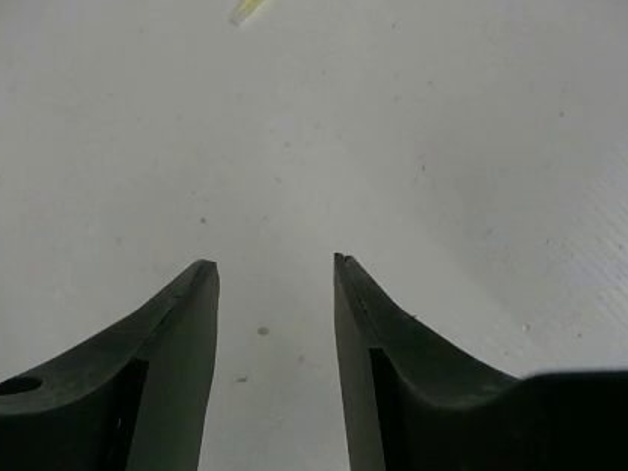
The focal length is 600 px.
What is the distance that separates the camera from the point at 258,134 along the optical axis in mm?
326

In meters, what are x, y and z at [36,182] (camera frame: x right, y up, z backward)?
(-0.179, 0.034, -0.377)

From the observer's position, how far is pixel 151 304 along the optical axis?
0.111m

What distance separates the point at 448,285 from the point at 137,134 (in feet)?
0.664

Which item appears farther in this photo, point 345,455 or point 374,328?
point 345,455

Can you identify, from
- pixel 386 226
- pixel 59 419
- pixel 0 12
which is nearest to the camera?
pixel 59 419

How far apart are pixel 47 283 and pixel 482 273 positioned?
255 mm

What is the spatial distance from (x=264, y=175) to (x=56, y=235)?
14.4cm

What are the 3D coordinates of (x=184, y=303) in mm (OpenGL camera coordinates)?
(-24, -12, -110)

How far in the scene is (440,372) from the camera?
7.9cm

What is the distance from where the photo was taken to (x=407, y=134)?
29.7 centimetres

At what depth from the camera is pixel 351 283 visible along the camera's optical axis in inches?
4.81

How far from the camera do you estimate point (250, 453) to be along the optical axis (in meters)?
0.302

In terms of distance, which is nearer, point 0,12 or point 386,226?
point 386,226

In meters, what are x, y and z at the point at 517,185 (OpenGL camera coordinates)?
(0.094, 0.023, -0.276)

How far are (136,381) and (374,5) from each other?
0.924 ft

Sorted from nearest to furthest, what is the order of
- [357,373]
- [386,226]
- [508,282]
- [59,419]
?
1. [59,419]
2. [357,373]
3. [508,282]
4. [386,226]

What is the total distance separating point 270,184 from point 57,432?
0.891 feet

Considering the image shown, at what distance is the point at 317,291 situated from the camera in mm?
302

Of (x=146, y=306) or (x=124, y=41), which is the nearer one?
(x=146, y=306)

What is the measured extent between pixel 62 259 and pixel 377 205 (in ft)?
0.649

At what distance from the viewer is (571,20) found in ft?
0.911

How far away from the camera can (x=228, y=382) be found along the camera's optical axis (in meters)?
0.311
